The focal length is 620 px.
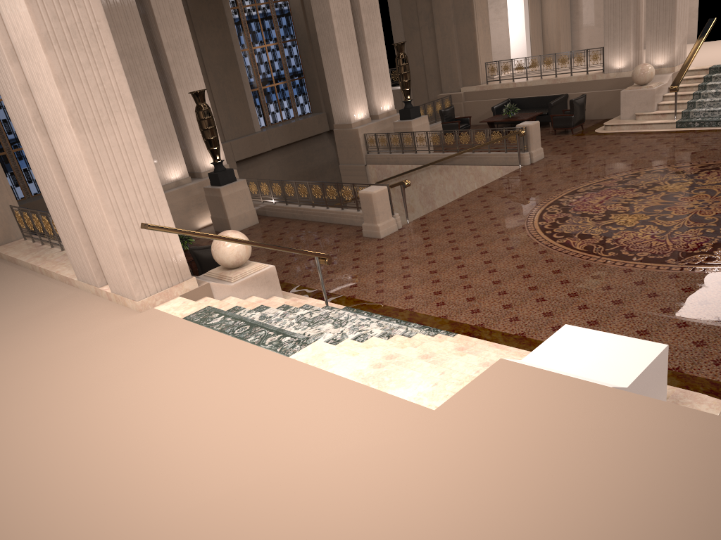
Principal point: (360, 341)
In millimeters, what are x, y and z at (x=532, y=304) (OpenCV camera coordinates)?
(2049, -441, 7384)

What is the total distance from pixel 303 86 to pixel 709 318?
21.0 metres

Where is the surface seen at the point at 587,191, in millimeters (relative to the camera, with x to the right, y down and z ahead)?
(4018, -2649, 10975)

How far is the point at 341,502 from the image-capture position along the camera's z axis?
3.43 m

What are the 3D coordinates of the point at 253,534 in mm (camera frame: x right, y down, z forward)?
(-578, 1039, 3337)

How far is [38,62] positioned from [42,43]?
0.25 m

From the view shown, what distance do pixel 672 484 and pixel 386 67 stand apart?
16.3 m

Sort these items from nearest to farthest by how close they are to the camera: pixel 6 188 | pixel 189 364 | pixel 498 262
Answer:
pixel 189 364 < pixel 498 262 < pixel 6 188

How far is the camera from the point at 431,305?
7.88 meters

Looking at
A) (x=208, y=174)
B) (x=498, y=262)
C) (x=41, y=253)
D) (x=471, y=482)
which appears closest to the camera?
(x=471, y=482)

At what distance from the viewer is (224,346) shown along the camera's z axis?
559 centimetres

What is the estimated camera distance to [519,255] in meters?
8.84

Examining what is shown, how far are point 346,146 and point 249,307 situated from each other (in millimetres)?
11213

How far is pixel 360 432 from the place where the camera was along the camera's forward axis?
399 centimetres

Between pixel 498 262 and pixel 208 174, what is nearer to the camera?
pixel 498 262

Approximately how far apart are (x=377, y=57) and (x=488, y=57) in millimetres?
4183

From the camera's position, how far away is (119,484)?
398 centimetres

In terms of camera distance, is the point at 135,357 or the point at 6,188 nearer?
the point at 135,357

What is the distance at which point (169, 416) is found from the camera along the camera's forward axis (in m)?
4.64

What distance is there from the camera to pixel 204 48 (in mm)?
20317

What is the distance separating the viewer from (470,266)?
28.9 feet

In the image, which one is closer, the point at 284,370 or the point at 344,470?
the point at 344,470

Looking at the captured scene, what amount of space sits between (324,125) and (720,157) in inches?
624
